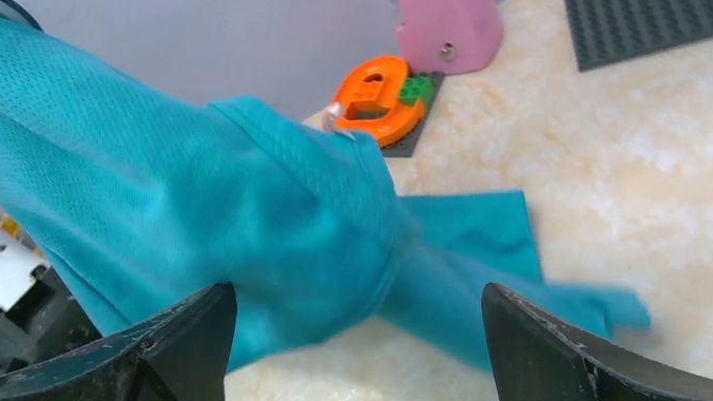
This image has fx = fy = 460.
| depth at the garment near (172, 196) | 13.4cm. |
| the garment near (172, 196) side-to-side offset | 5.4cm left. |
